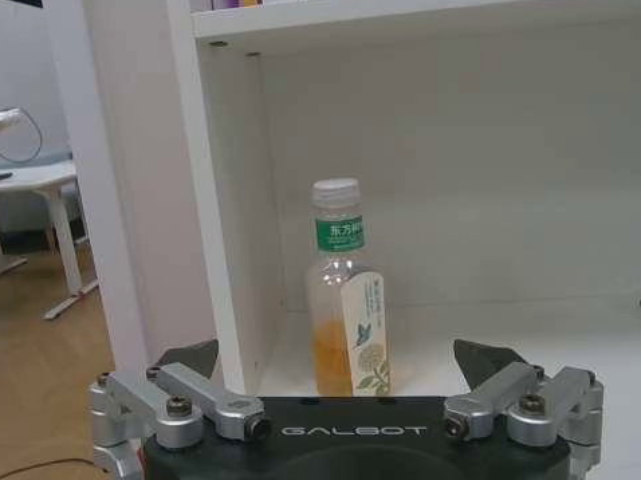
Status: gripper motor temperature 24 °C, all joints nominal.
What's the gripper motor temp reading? The gripper motor is reading 24 °C.
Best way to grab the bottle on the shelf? Close the jaws gently around its body and keep it upright so the thin plastic doesn't get crushed.
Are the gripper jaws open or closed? The jaws are open, with nothing held between them.
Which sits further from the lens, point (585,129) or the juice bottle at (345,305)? Out of the juice bottle at (345,305) and point (585,129), the one further from the camera is point (585,129).
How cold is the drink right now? Can't tell from a photo.
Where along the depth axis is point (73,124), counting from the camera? The image puts point (73,124) at a depth of 66.3 cm.
